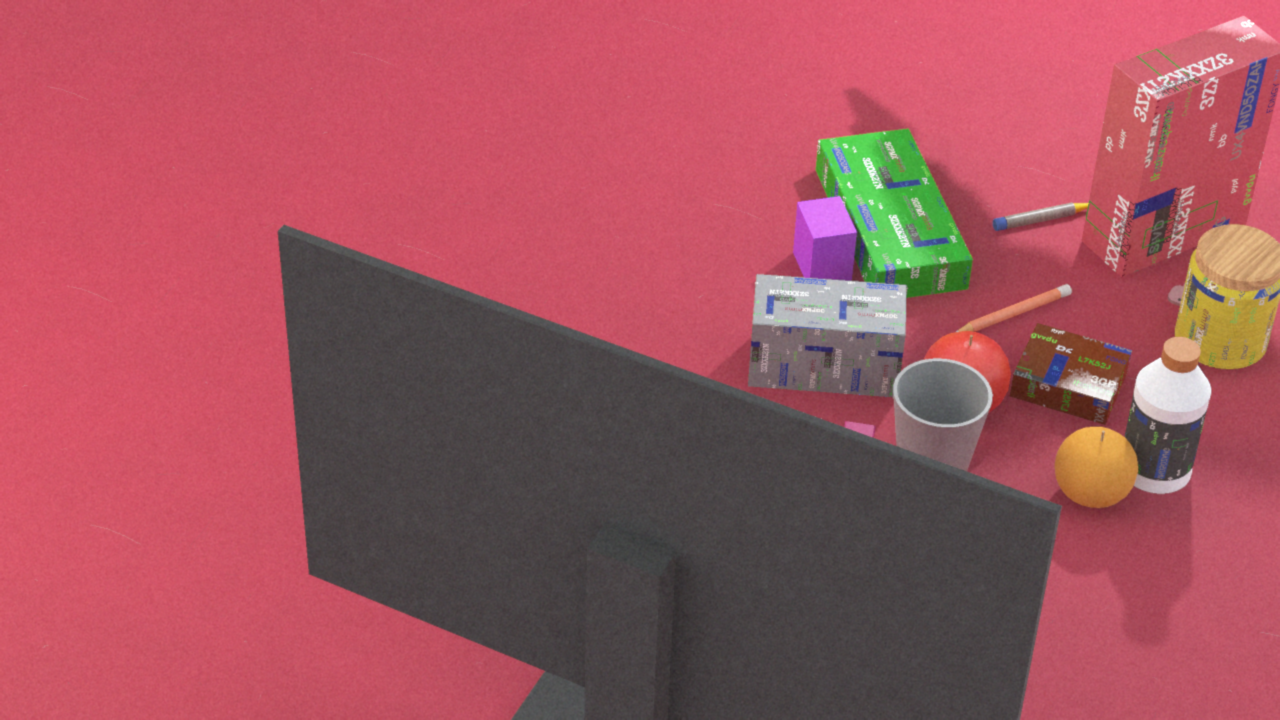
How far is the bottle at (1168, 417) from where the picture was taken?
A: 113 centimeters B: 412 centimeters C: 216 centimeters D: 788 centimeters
C
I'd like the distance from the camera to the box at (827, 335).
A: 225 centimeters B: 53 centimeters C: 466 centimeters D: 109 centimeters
A
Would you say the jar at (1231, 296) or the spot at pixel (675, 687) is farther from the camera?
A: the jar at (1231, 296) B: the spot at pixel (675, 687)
A
